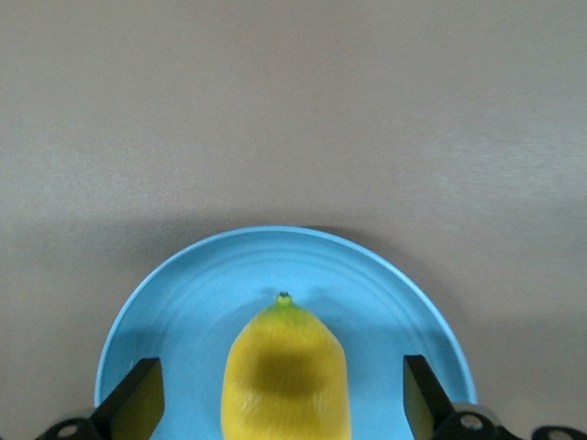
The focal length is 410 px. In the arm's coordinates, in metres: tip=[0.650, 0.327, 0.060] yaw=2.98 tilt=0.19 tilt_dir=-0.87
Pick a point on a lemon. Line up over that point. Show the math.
Lemon: pixel (285, 414)
Where the gripper would land: (288, 353)
Gap right in the image: about 0.000 m
Gap up in the image: about -0.021 m
Image right, in the arm's axes = (cos(yaw), sin(yaw)) = (cos(2.98), sin(2.98)) = (-0.987, 0.161)
Image up, in the arm's axes = (-sin(yaw), cos(yaw)) = (-0.161, -0.987)
Move = gap right * image right + gap up * image up = 0.000 * (-0.987, 0.161) + (-0.021) * (-0.161, -0.987) = (0.003, 0.021) m
Target = tip + move = (0.650, 0.327) + (0.003, 0.021) = (0.653, 0.348) m
Length of the move = sqrt(0.003^2 + 0.021^2) = 0.021 m
Lined up to begin with (within 0.02 m)? 0.021 >= 0.02, so no
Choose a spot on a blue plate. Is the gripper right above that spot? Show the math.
Blue plate: pixel (187, 311)
Where the gripper would land: (288, 353)
Gap right in the image: about -0.062 m
Gap up in the image: about 0.008 m
Image right, in the arm's axes = (cos(yaw), sin(yaw)) = (cos(2.98), sin(2.98)) = (-0.987, 0.161)
Image up, in the arm's axes = (-sin(yaw), cos(yaw)) = (-0.161, -0.987)
Move = gap right * image right + gap up * image up = -0.062 * (-0.987, 0.161) + 0.008 * (-0.161, -0.987) = (0.060, -0.018) m
Target = tip + move = (0.650, 0.327) + (0.060, -0.018) = (0.710, 0.309) m
Length of the move = sqrt(0.060^2 + (-0.018)^2) = 0.063 m
Lined up (within 0.02 m)? 0.063 >= 0.02, so no
